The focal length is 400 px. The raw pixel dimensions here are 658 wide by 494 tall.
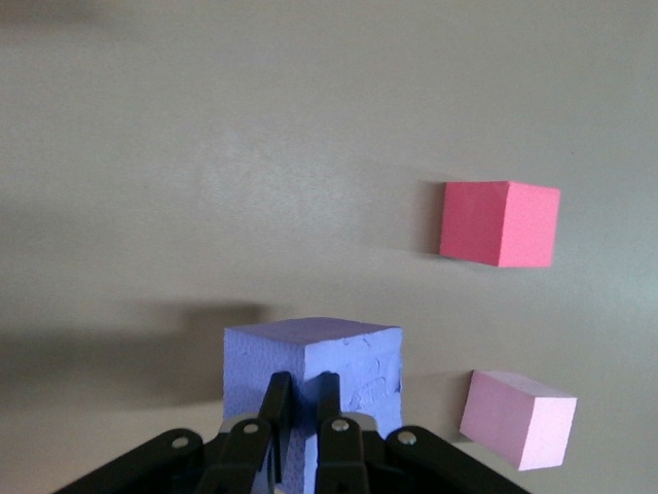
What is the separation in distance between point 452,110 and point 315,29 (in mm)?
126

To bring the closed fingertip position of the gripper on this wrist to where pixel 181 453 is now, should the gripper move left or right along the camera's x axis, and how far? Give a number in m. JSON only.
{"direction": "left", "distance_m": 0.029}

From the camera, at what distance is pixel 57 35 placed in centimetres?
19.2

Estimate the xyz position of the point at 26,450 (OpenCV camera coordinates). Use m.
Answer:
(-0.157, 0.103, 0.203)

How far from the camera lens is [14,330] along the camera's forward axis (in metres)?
0.196

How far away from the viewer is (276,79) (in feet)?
0.803

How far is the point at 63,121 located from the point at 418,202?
0.232 metres

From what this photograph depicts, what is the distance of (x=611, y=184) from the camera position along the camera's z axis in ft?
1.397

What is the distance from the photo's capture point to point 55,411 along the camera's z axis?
0.680 ft

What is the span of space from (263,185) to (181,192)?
0.049 metres

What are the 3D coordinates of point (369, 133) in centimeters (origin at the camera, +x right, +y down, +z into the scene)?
(2.7, -8.1, 28.0)

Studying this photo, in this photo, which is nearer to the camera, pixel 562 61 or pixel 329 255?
pixel 329 255

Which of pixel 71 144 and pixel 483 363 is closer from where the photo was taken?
pixel 71 144

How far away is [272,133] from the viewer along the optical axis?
24.8cm

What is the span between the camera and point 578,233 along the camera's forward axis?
40.9 centimetres

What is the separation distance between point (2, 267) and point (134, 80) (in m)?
0.114

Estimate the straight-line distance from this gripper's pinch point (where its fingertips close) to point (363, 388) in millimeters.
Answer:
26

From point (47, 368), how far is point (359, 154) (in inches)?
8.76

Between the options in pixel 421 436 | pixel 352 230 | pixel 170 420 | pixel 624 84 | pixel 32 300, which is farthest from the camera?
pixel 624 84

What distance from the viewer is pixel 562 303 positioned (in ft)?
1.349

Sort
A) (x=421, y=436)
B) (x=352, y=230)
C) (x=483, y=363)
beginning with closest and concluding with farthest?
(x=421, y=436) → (x=352, y=230) → (x=483, y=363)

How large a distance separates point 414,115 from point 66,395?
283 millimetres

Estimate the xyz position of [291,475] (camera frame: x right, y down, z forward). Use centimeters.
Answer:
(-1.5, 8.5, 14.7)

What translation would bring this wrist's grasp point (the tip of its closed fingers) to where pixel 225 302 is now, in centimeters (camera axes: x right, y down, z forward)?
(-5.5, -2.7, 8.2)

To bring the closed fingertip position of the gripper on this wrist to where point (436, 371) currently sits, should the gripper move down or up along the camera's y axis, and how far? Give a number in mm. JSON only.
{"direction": "down", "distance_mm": 44}

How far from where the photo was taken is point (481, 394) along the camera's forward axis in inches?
13.70
